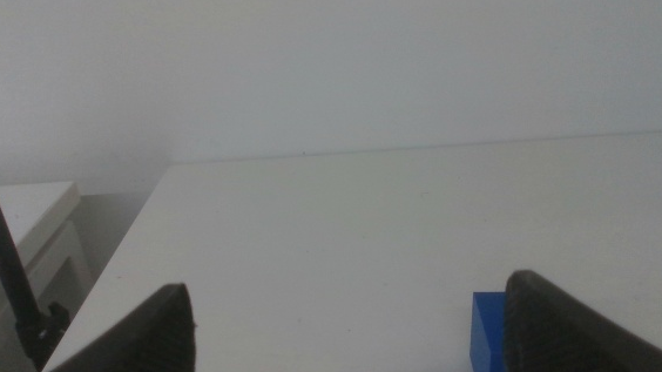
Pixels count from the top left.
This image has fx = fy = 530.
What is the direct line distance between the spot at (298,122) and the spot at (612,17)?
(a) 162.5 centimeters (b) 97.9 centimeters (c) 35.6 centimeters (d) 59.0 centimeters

c

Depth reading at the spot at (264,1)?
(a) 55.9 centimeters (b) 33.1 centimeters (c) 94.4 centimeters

a

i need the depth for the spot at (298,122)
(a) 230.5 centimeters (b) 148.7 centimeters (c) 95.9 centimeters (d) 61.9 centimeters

d

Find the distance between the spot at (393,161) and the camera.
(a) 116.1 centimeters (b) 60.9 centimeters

b

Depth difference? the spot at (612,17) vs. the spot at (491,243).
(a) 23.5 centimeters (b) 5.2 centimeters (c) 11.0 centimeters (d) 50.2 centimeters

c

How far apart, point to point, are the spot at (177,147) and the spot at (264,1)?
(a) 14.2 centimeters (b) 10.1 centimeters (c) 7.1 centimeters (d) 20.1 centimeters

d

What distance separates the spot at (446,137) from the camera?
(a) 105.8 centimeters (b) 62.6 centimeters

b

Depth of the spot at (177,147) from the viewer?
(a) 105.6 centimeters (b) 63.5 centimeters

b

